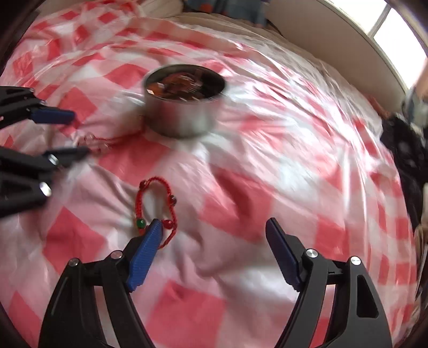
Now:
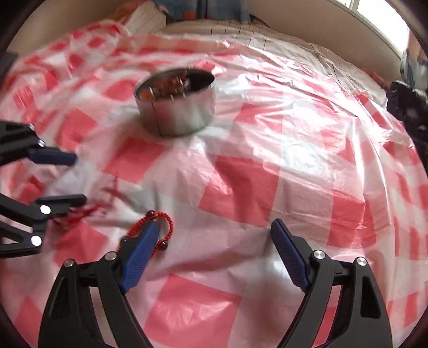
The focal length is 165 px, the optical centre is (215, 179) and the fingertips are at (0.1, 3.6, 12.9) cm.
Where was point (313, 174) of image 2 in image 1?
[303, 198]
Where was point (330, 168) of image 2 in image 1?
[319, 193]
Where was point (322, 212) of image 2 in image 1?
[307, 235]
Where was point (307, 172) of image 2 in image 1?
[298, 196]
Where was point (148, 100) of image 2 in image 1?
[156, 96]
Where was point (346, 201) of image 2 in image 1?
[328, 227]
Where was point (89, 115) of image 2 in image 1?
[89, 98]
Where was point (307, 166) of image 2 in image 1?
[299, 189]
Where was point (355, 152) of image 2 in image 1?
[344, 180]
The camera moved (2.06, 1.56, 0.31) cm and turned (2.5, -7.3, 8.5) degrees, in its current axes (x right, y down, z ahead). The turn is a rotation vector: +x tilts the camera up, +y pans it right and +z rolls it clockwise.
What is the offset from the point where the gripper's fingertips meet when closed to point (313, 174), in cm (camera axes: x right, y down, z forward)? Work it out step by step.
Match in image 1: (303, 198)
Lens distortion: noticeable, but triangulation still works here
With the camera's turn undone = (303, 198) rotated by (-2.5, 7.3, -8.5) degrees = (335, 191)
Shift in x = 335 - 313 = 22 px
Pixels from centre = 335 - 215 = 120 px
Depth = (focal length * move right - pixels from centre * move ahead) / shift = (165 * 2.06 - 120 * 0.31) / 22 = (339.9 - 37.2) / 22 = 302.7 / 22 = 13.8 cm
Right of the camera: about 9.4 cm
Down from the camera: about -0.5 cm
From the fingertips = (right, down, depth) - fingertips = (9.4, -0.5, 13.8) - (0.1, 3.6, 12.9) = (9.3, -4.1, 0.9) cm
Would closing now pinch that exact spot? no
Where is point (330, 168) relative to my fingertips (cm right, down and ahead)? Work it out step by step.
Match in image 1: (319, 193)
Lens distortion: too large to triangulate
Estimated depth: about 14.6 cm
Right of the camera: about 12.4 cm
Down from the camera: about -1.2 cm
From the fingertips = (right, down, depth) - fingertips = (12.4, -1.2, 14.6) - (0.1, 3.6, 12.9) = (12.3, -4.8, 1.7) cm
Would closing now pinch that exact spot? no
